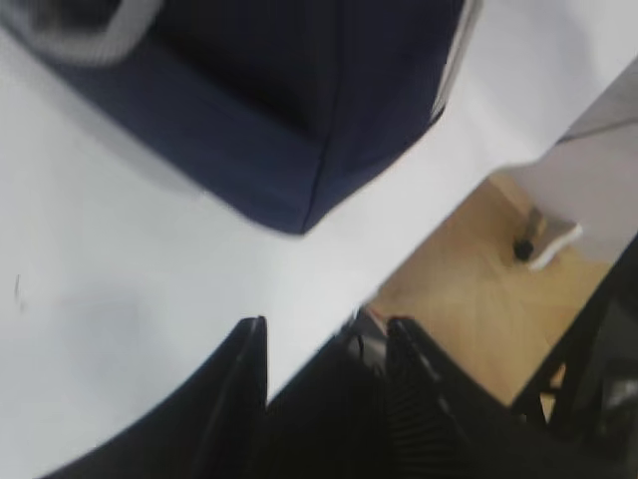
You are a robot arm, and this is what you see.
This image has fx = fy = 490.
[INFO] the spot at (32, 134)–the spot at (546, 118) distance (millimeters): 421
[INFO] 3D dist the spot at (165, 310) to the spot at (429, 414) (millimeters): 270
[INFO] the spot at (429, 414) distance from lens (millimeters): 83
[INFO] camera-nearest of the spot at (546, 118) and the spot at (526, 263): spot at (546, 118)
[INFO] estimated depth of the spot at (165, 310) (millimeters): 324
[INFO] the spot at (519, 374) depth (from camera) (millimeters): 1338
